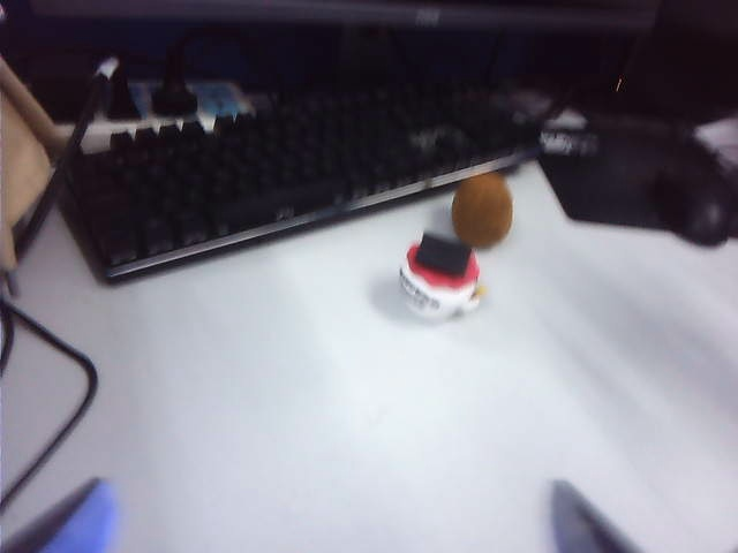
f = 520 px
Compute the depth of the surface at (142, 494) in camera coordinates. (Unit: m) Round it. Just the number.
0.25
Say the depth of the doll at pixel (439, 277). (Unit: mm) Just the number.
343
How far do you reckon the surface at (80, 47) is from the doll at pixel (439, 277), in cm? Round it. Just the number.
40
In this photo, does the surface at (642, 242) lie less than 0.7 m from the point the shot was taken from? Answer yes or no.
Yes
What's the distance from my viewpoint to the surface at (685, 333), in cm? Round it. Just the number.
41
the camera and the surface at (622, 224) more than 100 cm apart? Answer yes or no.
No
